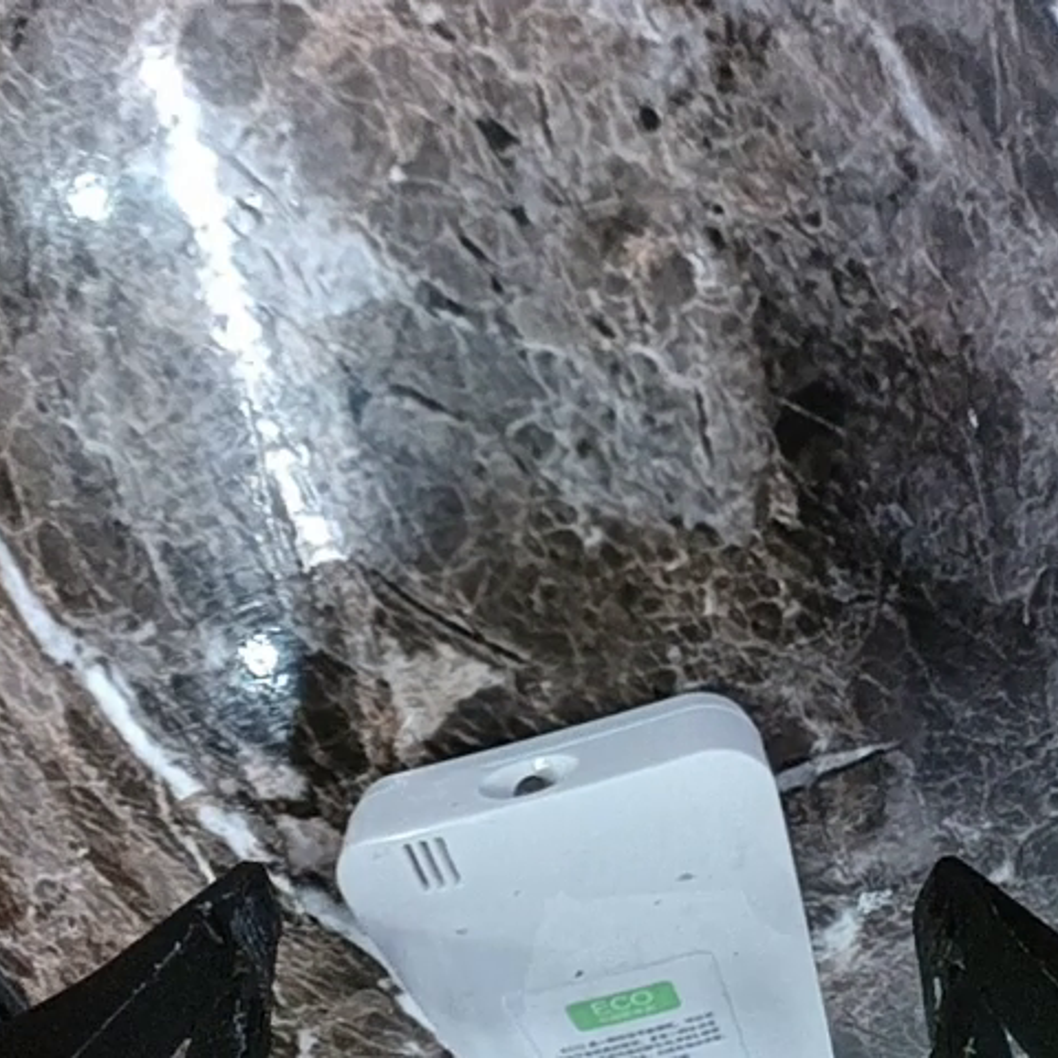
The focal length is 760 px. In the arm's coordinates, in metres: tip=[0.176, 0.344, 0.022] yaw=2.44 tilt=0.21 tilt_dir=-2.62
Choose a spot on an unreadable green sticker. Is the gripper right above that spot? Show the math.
Unreadable green sticker: pixel (646, 1001)
Spot straight below the gripper: (597, 913)
Error right in the image ~ 0.006 m
Error up in the image ~ -0.009 m
Image right, in the arm's axes = (cos(yaw), sin(yaw)) = (cos(2.44), sin(2.44)) = (-0.764, 0.645)
Image up, in the arm's axes = (-sin(yaw), cos(yaw)) = (-0.645, -0.764)
Move = error right * image right + error up * image up = 0.006 * (-0.764, 0.645) + (-0.009) * (-0.645, -0.764) = (0.001, 0.011) m
Target = tip + move = (0.176, 0.344) + (0.001, 0.011) = (0.177, 0.355) m
Length of the move = sqrt(0.001**2 + 0.011**2) = 0.011 m
Lined up (within 0.02 m)? 0.011 < 0.02, so yes
